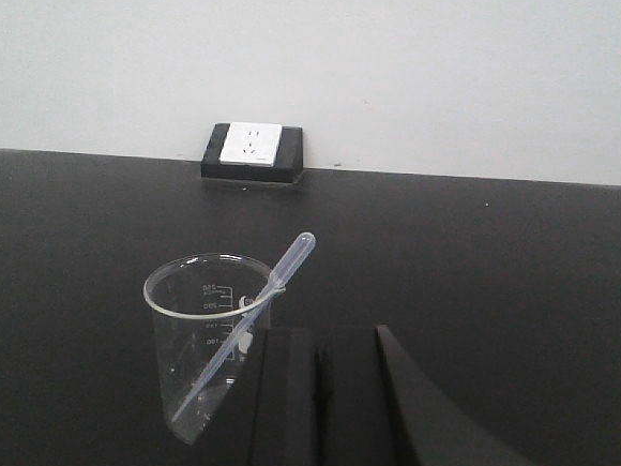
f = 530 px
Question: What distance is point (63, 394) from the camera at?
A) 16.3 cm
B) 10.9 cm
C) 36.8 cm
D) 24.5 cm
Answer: C

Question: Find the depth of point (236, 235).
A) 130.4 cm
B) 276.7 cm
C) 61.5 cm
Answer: C

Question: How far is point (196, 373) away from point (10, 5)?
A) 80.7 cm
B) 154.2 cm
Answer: A

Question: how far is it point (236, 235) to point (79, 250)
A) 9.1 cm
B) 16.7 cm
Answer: B

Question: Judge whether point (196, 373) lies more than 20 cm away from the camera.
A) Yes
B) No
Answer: A

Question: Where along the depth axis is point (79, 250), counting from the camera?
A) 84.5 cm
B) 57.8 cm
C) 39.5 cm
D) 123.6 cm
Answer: B

